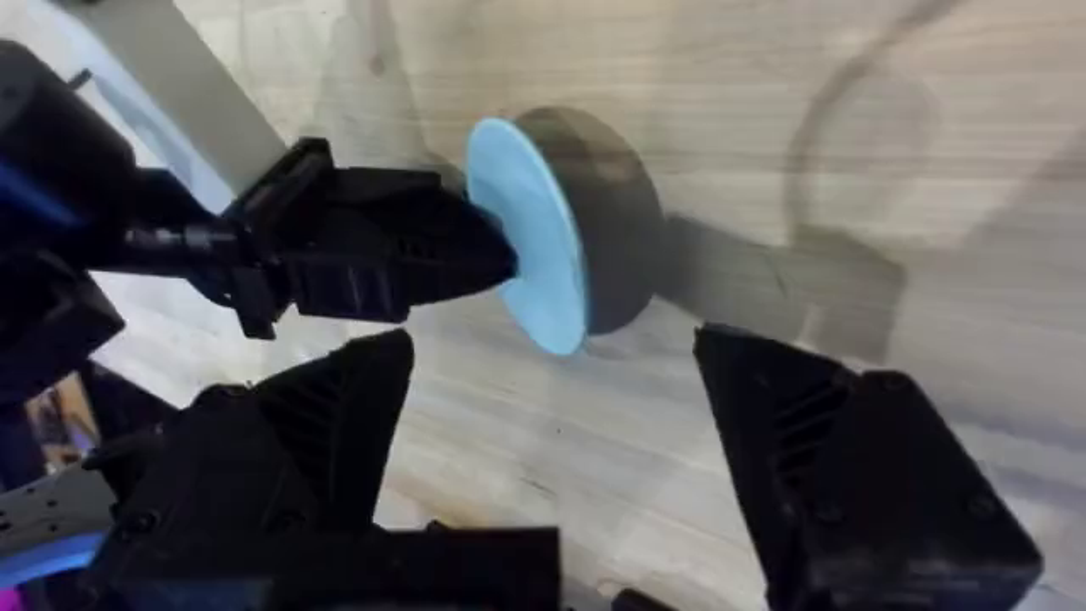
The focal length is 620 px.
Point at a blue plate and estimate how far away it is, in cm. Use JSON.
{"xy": [515, 189], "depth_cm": 29.0}
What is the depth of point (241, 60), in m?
0.438
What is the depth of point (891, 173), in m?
0.216
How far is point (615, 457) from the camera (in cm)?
33.8
